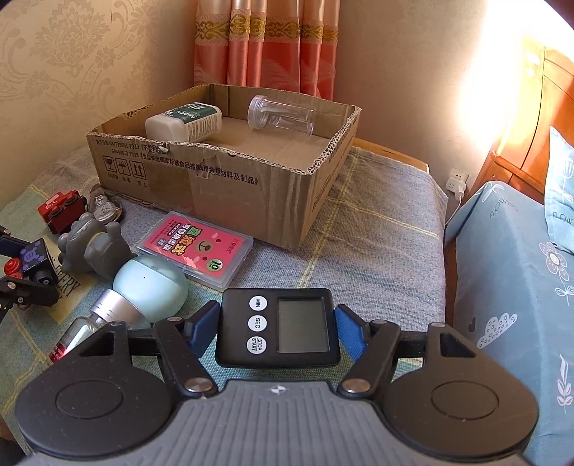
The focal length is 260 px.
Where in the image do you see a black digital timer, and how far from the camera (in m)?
(278, 328), 0.132 m

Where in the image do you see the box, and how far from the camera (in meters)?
(222, 186), 0.198 meters

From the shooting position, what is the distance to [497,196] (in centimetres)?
62.0

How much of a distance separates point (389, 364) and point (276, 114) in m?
0.37

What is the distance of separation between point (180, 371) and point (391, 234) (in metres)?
0.25

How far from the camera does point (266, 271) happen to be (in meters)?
0.21

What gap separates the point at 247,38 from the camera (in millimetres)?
445

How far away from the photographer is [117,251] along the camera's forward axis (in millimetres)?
175

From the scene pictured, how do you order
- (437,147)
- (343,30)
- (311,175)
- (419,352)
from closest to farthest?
(419,352) → (311,175) → (343,30) → (437,147)

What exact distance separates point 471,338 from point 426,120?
2.675 ft

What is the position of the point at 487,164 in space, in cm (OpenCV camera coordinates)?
(76.5, -29.7, 71.9)

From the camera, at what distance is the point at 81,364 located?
0.05 m

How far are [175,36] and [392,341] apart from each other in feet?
2.24

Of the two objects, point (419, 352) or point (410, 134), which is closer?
point (419, 352)

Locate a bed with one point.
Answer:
(509, 287)

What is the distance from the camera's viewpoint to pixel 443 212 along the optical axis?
1.142 ft

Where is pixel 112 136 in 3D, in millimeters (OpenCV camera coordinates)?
(-159, -106, 206)

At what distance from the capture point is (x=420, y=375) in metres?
0.06

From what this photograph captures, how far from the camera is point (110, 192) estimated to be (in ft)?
0.84

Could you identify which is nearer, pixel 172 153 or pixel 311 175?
pixel 311 175
